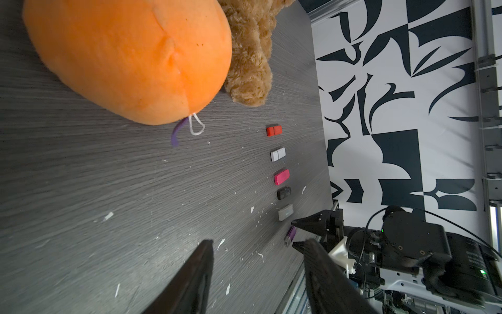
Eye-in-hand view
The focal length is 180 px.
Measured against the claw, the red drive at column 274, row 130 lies right.
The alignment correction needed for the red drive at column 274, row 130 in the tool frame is 3.8 cm right and 4.0 cm down.
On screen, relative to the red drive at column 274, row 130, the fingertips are lower.
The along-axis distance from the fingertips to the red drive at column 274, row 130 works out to 27.8 cm.
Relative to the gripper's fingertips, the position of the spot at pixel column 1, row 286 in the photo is lower.
